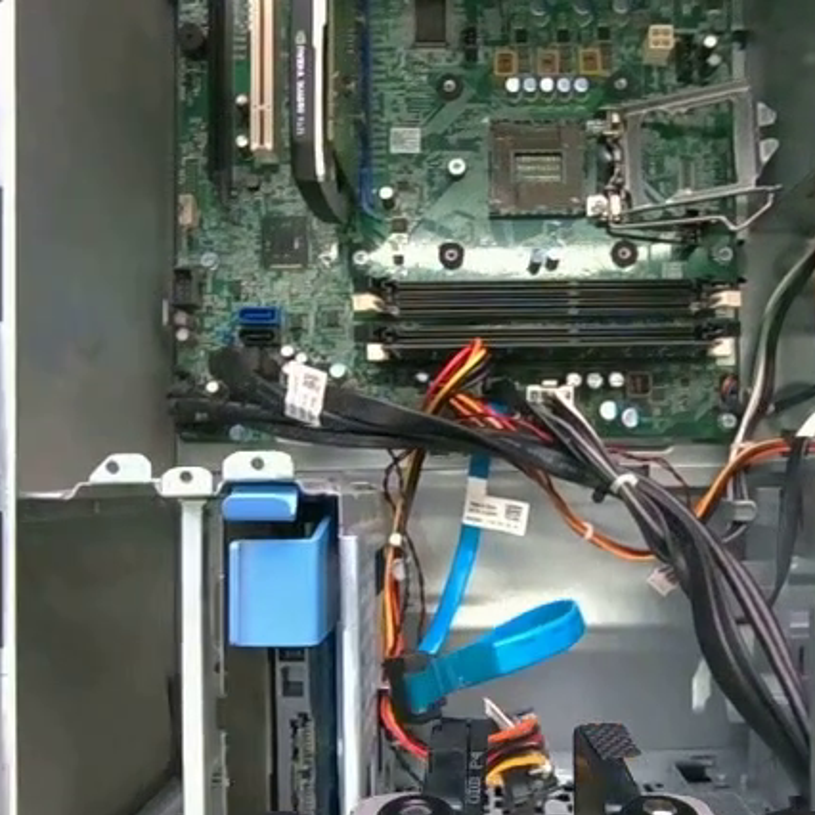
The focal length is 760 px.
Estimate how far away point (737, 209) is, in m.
0.311
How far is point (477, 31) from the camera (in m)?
0.324
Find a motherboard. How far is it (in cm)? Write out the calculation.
Pixel: (418, 176)
Edge pixels: (178, 220), (748, 220)
Size in pixels = 748 - 178 = 570 px
Real size ≈ 24.1 cm
Depth = focal length * real size / size in pixels = 760 * 24.1 / 570 = 32.1 cm
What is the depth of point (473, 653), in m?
0.231
